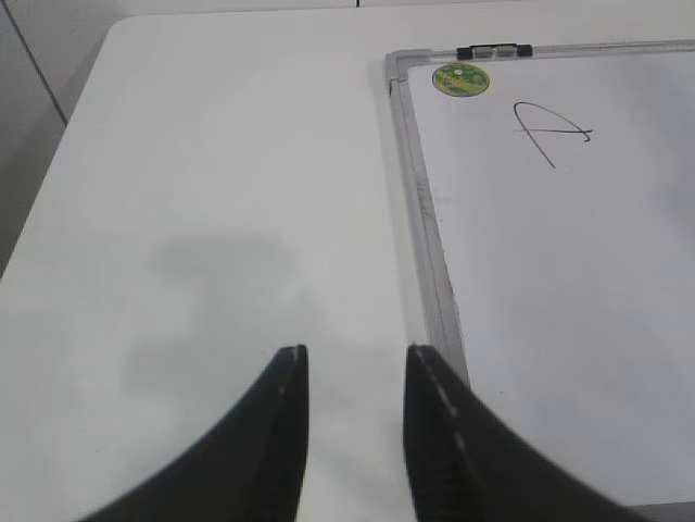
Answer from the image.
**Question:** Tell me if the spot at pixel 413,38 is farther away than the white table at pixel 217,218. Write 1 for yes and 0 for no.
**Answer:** 1

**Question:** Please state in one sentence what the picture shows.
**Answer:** The picture shows a grey-framed white board with a hand-drawn mark, lying on a white table in front of two dark gripper fingers.

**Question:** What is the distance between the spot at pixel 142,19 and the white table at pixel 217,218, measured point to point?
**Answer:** 34.1cm

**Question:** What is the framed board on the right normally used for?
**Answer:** Writing and drawing with markers.

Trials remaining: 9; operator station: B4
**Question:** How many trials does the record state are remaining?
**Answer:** The record states that 9 trials are remaining.

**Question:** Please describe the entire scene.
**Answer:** A white board with a grey frame lies on the right side of a white table, bearing a thin dark hand-drawn mark and a green patterned oval near its top left corner. A small black item is at the top edge of the board, and the left part of the table is empty. Two dark gripper fingers extend into view from the bottom of the picture.

